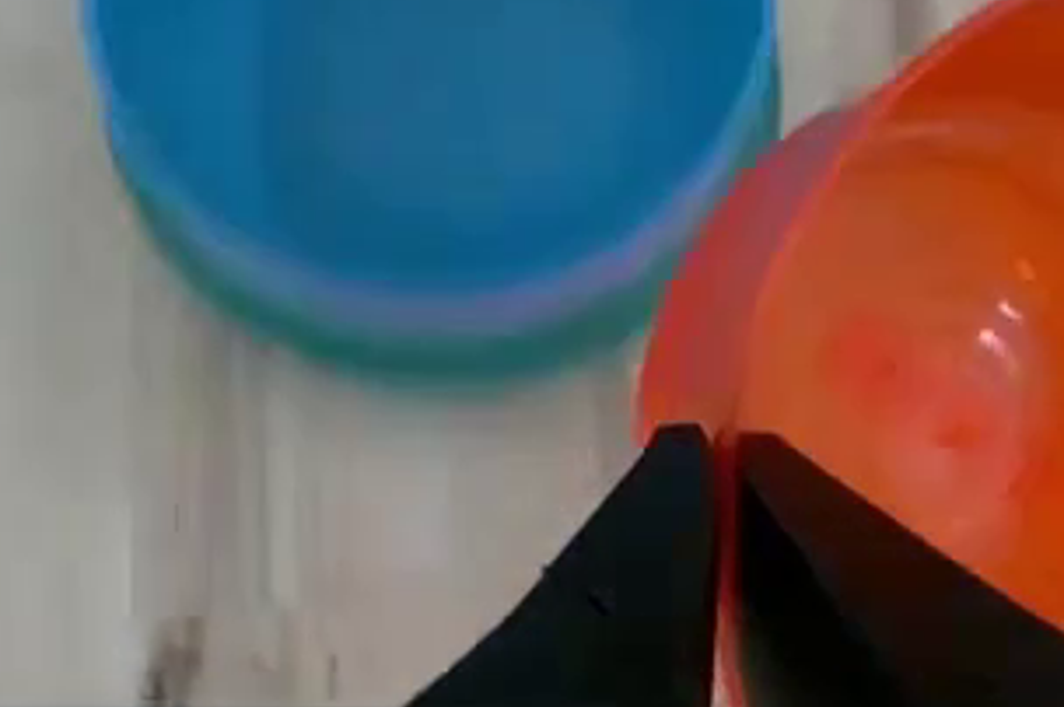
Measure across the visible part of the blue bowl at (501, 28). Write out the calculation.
Real size ≈ 16.2 cm
Edge pixels: (89, 28), (771, 28)
Size in the image = 771 - 89 = 682 px
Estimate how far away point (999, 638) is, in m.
0.066
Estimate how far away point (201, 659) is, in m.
0.310
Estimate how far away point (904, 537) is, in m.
0.080
